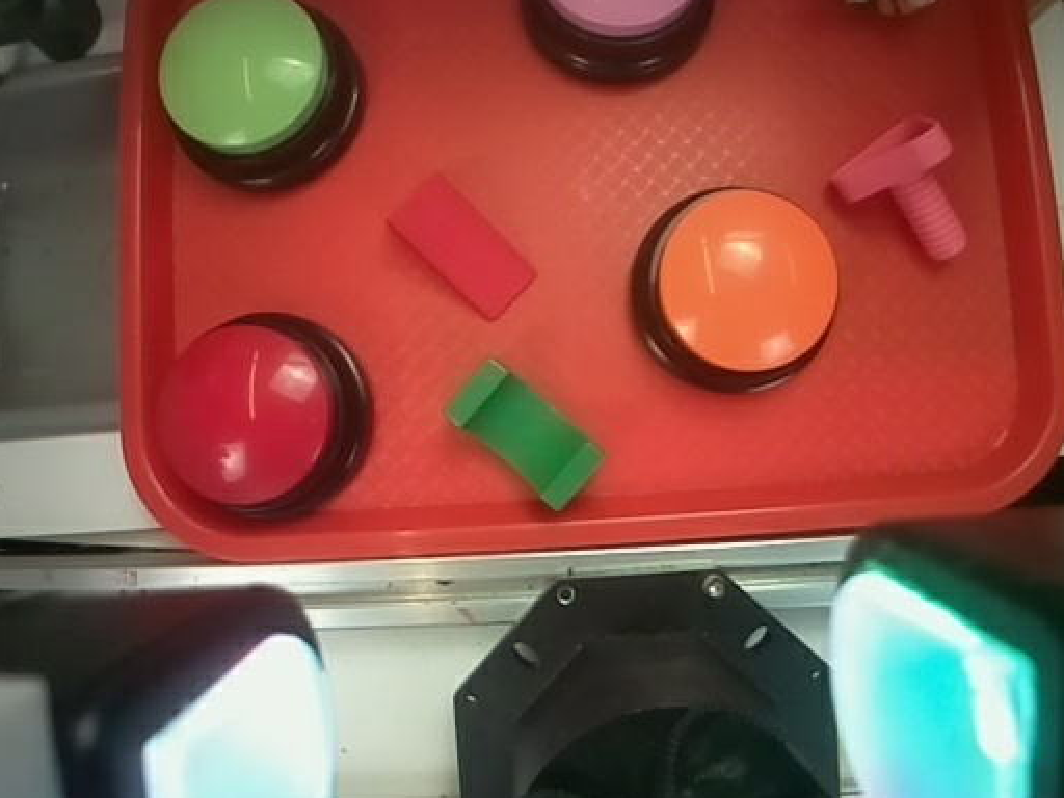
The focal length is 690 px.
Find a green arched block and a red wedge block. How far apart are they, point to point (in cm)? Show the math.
Green arched block: pixel (522, 431), depth ~ 28.9 cm
Red wedge block: pixel (460, 246), depth ~ 29.7 cm
Gap in the image plane ~ 8.4 cm
Depth gap = 29.7 - 28.9 = 0.8 cm
Distance = sqrt(gap in the image plane**2 + depth gap**2) = sqrt(8.4**2 + 0.8**2) = 8.4 cm
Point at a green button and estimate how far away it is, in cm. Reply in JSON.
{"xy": [254, 82], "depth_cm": 27.4}
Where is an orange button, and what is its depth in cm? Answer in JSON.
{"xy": [745, 283], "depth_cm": 26.9}
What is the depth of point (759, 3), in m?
0.312
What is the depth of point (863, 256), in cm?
30.5
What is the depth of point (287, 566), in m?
0.289
